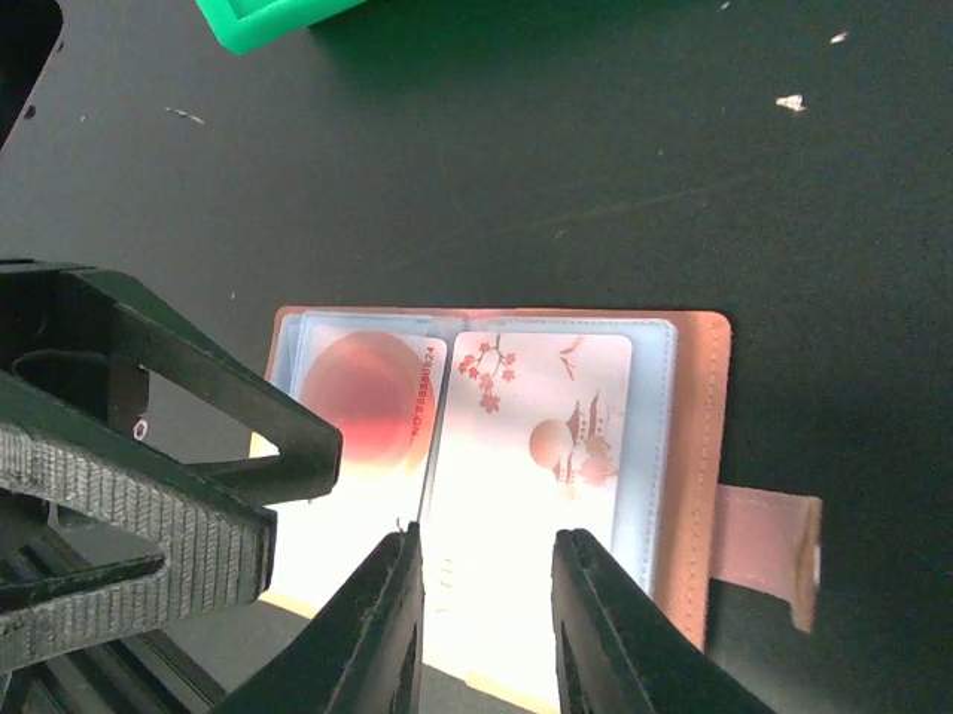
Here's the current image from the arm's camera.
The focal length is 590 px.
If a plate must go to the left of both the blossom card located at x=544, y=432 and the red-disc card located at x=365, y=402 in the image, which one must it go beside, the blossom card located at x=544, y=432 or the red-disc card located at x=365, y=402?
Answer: The red-disc card
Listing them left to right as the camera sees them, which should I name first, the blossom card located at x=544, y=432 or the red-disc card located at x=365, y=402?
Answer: The red-disc card
